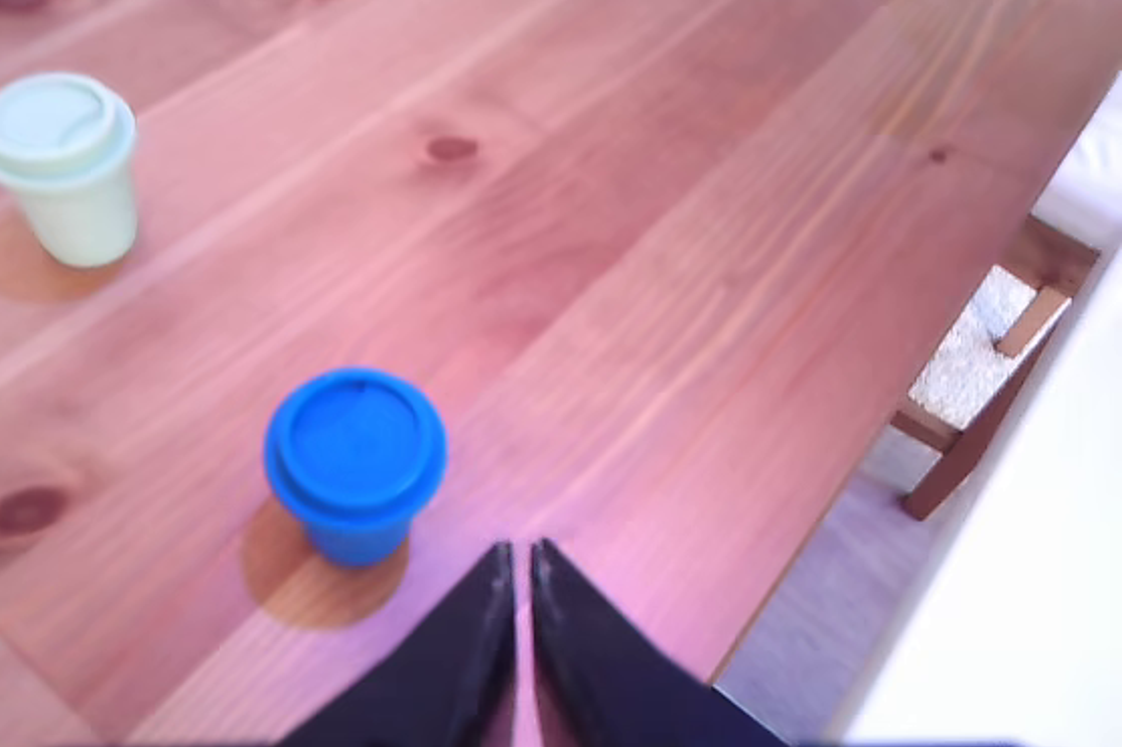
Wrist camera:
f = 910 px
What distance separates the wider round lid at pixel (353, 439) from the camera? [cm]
around 18.1 cm

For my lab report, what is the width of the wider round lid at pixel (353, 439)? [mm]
around 35 mm

